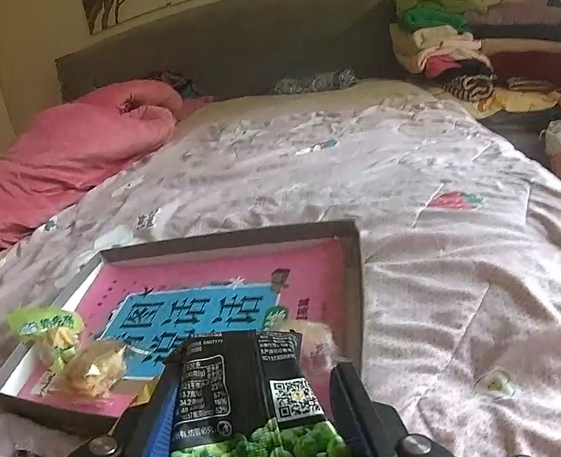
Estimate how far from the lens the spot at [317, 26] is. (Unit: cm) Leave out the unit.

182.5

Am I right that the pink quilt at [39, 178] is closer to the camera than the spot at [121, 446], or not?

no

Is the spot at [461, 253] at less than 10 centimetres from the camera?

no

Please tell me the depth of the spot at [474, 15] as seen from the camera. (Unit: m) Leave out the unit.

1.372

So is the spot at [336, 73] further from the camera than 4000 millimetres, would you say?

no

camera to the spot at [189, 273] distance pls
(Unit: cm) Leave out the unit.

38.2

